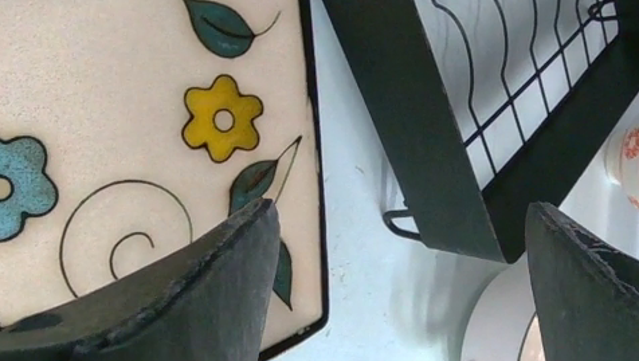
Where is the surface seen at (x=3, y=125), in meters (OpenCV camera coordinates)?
(-0.097, -0.018, 0.196)

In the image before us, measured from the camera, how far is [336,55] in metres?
0.280

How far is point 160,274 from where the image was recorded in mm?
102

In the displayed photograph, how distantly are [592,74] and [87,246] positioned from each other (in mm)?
346

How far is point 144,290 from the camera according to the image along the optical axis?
9.6cm

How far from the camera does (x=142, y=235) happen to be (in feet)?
0.742

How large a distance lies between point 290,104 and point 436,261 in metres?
0.152

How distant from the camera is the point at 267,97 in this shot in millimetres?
247

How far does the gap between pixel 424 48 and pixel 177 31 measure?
9.4 centimetres

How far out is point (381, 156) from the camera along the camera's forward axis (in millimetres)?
310

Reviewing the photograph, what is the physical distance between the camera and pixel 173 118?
0.750ft

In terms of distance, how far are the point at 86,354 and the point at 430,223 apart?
0.230 metres

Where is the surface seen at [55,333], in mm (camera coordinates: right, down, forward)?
(-31, 18, 76)

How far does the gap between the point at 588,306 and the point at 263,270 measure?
0.239ft

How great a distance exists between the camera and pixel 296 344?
0.264 metres

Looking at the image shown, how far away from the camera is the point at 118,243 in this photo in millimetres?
221

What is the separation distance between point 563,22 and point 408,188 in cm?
19.2

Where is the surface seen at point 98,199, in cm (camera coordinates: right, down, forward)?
(-7.6, 0.6, 21.6)

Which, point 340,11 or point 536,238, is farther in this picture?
point 340,11

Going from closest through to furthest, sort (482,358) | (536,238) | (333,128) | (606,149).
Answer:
(536,238)
(333,128)
(482,358)
(606,149)

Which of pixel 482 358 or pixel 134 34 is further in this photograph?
pixel 482 358

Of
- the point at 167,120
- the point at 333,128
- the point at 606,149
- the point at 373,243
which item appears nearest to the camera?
the point at 167,120

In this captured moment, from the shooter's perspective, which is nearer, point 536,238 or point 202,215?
point 536,238
